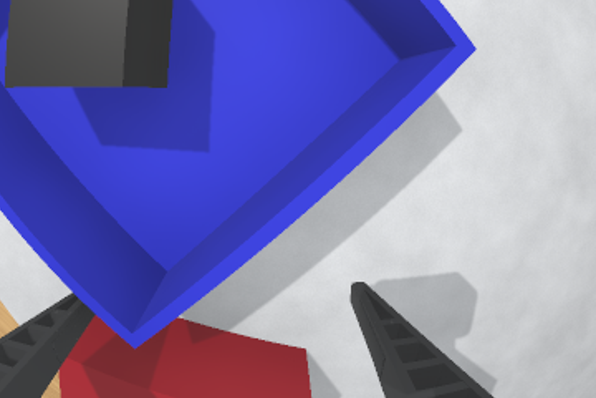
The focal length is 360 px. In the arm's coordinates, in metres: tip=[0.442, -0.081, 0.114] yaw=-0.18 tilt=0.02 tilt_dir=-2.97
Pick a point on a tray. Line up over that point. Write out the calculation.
Tray: pixel (239, 48)
Going straight down, the gripper lands at: (232, 262)
Gap right in the image: about 0.006 m
Gap up in the image: about 0.090 m
Image right, in the arm's axes = (cos(yaw), sin(yaw)) = (cos(-0.18), sin(-0.18)) = (0.984, -0.179)
Image up, in the arm's axes = (-sin(yaw), cos(yaw)) = (0.179, 0.984)
Move = gap right * image right + gap up * image up = 0.006 * (0.984, -0.179) + 0.090 * (0.179, 0.984) = (0.022, 0.087) m
New position = tip + move = (0.442, -0.081) + (0.022, 0.087) = (0.464, 0.006) m
Distance to move = sqrt(0.022^2 + 0.087^2) = 0.090 m
Lined up before moving (within 0.02 m)? 0.090 >= 0.02, so no
